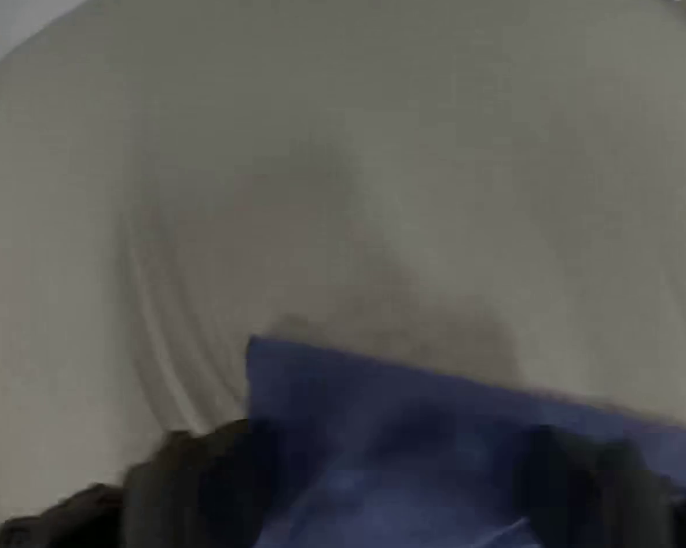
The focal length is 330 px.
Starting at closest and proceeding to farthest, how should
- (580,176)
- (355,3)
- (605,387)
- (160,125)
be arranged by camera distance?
(605,387)
(580,176)
(160,125)
(355,3)

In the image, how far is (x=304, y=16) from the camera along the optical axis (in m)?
0.194

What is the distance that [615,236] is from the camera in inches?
5.00

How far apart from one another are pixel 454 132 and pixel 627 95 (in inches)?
7.01

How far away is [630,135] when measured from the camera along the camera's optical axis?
150 mm

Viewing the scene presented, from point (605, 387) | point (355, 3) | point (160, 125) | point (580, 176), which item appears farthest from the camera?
point (355, 3)

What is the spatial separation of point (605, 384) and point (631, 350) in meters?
0.024

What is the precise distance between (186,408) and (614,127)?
29.7cm

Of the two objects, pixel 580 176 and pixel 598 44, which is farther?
pixel 598 44

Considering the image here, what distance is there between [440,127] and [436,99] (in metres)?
0.022

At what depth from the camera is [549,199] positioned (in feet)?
0.441

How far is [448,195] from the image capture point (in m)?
0.137

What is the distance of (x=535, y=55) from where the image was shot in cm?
17.5

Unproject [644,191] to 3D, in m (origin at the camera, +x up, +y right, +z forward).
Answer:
(0.054, 0.178, 0.135)

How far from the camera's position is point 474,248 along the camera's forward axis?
12.9 cm

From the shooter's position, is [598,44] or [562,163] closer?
[562,163]

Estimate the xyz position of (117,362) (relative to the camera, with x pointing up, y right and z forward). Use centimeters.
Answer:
(-4.2, -11.5, 13.8)

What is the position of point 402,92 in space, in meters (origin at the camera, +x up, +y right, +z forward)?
(0.099, 0.029, 0.159)

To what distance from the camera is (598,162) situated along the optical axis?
142mm

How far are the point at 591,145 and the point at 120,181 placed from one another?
0.274 m

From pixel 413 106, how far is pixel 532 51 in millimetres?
126

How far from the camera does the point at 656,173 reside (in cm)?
14.0

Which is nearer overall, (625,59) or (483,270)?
(483,270)
